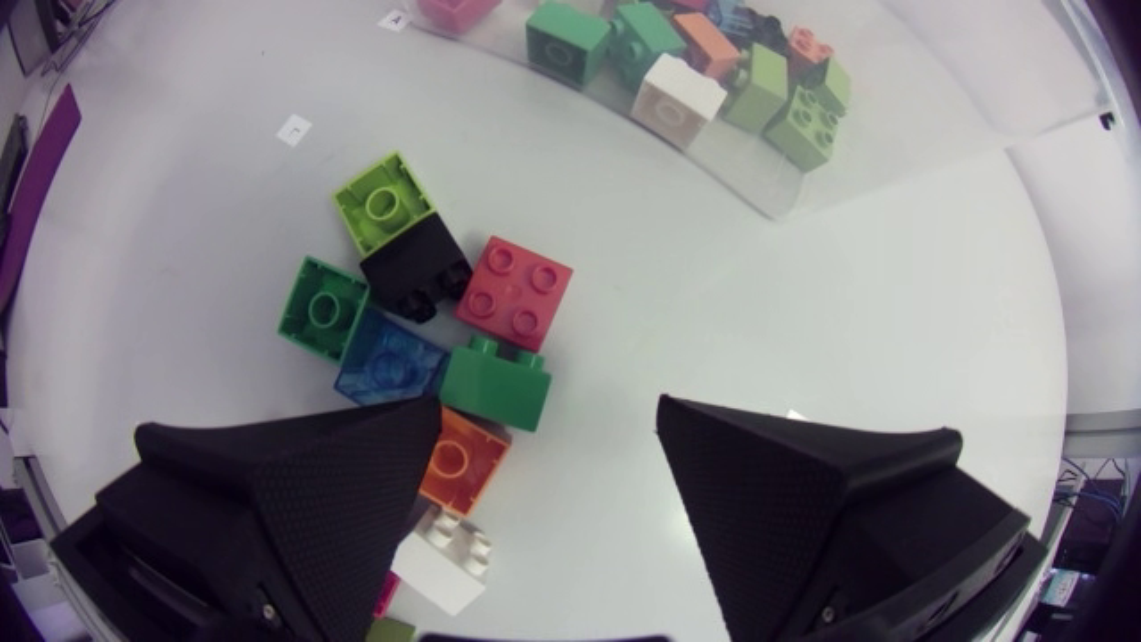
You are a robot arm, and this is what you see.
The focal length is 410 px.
[request] need distance the red brick near [517, 291] to the black brick near [414, 268]
(A) 3.5 cm
(B) 1.6 cm
[reply] (A)
[request] How long is the dark green brick near [496, 386] in reality?
(A) 3.1 cm
(B) 9.0 cm
(C) 5.3 cm
[reply] (A)
[request] What's the distance to the red brick near [517, 291] from the camera position?
(A) 13.6 cm
(B) 8.0 cm
[reply] (A)
[request] Edge to edge, how wide is the dark green brick near [496, 386]?
[reply] 1.9 cm
